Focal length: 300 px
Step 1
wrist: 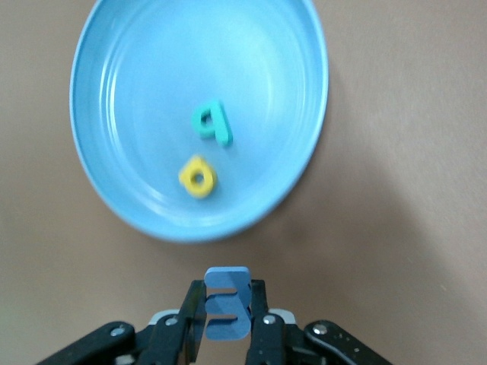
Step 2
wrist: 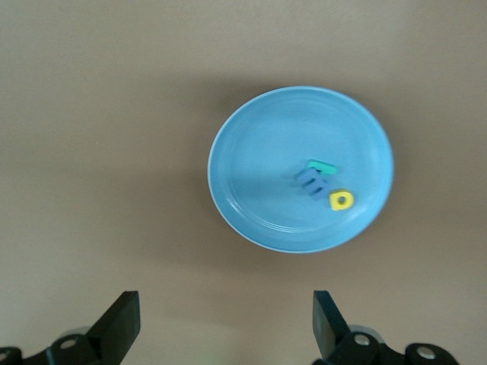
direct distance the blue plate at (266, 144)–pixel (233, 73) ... 8.2 centimetres.
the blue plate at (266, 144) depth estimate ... 32.7 centimetres.
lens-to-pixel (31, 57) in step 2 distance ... 31.8 centimetres.
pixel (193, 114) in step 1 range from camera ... 20.8 centimetres.
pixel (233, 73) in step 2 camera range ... 30.5 centimetres.
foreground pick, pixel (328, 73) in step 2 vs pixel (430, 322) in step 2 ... Pixel (328, 73) in step 2.
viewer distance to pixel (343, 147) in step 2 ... 32.1 centimetres.
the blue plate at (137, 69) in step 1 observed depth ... 22.4 centimetres.
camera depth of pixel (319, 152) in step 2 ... 32.7 centimetres.
